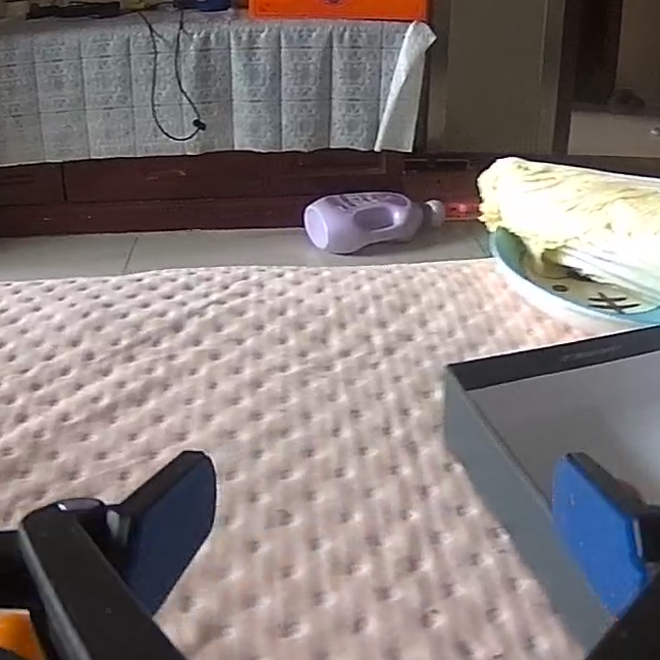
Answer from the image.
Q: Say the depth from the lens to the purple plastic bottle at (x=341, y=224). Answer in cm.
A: 170 cm
